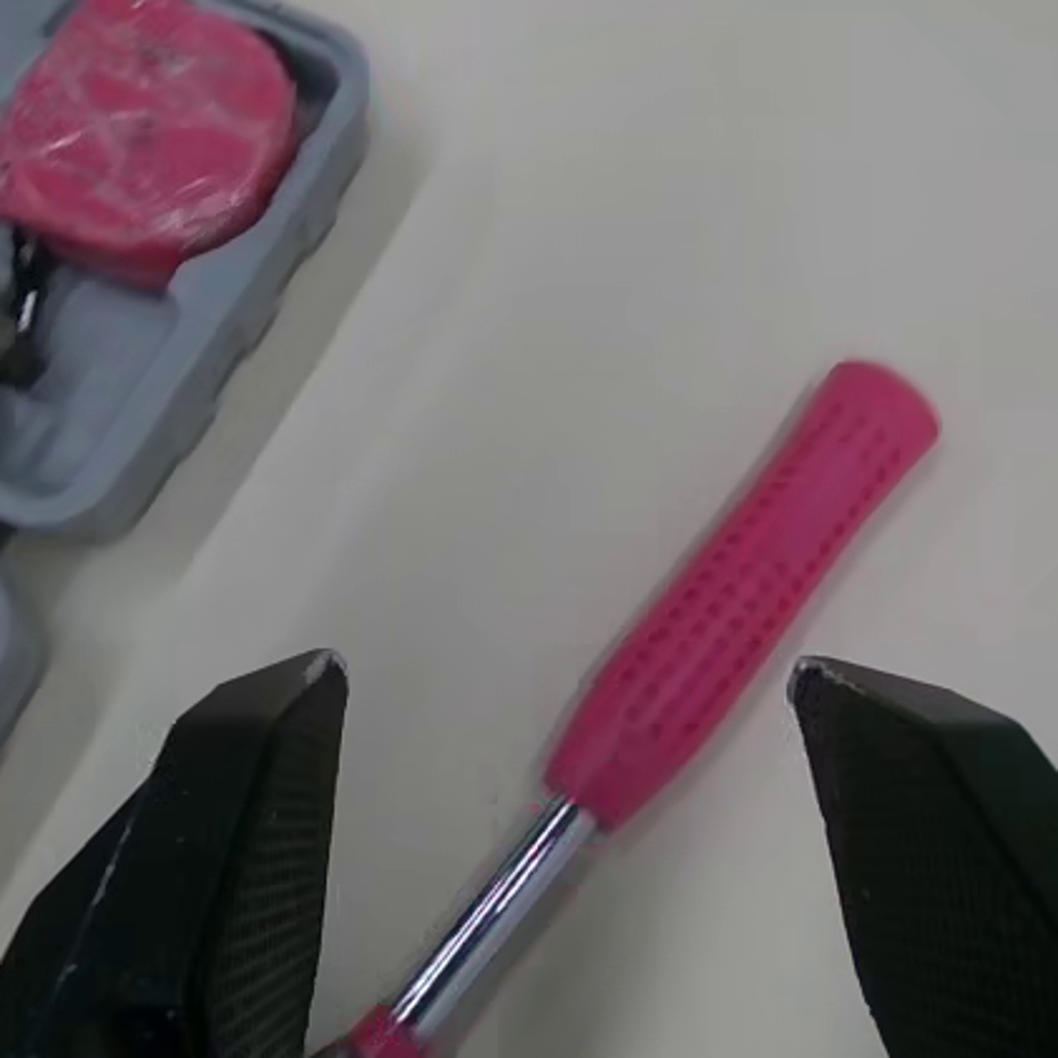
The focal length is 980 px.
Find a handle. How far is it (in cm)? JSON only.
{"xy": [679, 672], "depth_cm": 17.1}
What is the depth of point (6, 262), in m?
0.19
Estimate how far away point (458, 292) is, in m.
0.20
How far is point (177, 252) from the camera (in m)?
0.18
